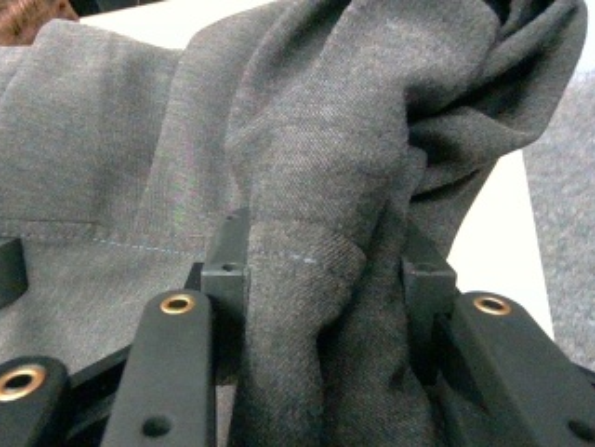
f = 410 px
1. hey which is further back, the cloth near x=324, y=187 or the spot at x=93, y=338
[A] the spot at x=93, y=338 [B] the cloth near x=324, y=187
A
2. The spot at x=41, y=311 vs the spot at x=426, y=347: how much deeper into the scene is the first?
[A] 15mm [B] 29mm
B
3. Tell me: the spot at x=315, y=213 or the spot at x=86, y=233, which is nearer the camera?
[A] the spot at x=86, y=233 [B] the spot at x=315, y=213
B
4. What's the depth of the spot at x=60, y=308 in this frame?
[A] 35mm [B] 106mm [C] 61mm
B
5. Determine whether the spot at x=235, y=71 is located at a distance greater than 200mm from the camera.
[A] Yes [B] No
B
